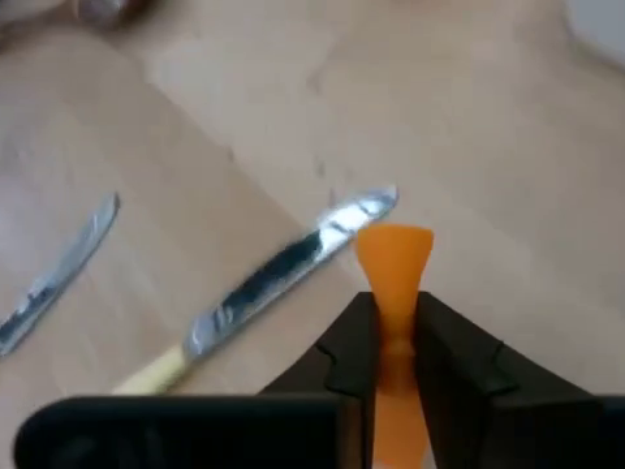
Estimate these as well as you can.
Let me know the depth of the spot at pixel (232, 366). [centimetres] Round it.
17cm.
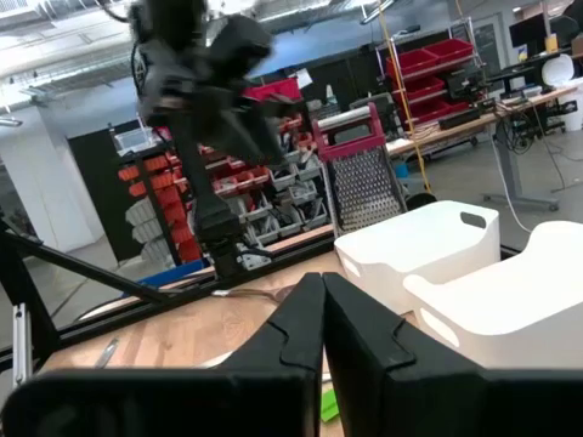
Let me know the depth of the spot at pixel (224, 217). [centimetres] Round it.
73cm.
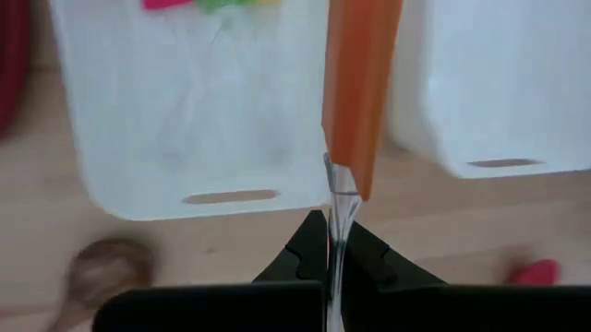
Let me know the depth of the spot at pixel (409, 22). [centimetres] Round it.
21cm.
